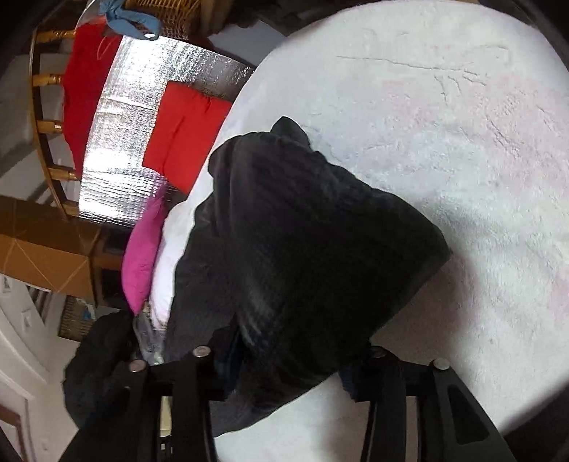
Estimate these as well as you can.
How far away from the viewer does the black garment located at column 300, row 248 sit?
A: 93 millimetres
B: 153 millimetres
A: 93 millimetres
How far apart are pixel column 328, row 123 and the black garment located at column 300, row 248 in real space, point to point?
A: 149 millimetres
B: 245 millimetres
A: 149 millimetres
What distance separates pixel column 133, row 336 from the camera?
A: 3501 millimetres
B: 1616 millimetres
C: 746 millimetres
C: 746 millimetres
Looking at this photo, would you say pixel column 317, row 418 is nearer to the camera than pixel column 357, row 377?
A: Yes
B: No
B: No
Please report the distance between the lens and pixel column 344, row 350.
A: 140 millimetres
B: 77 millimetres
B: 77 millimetres
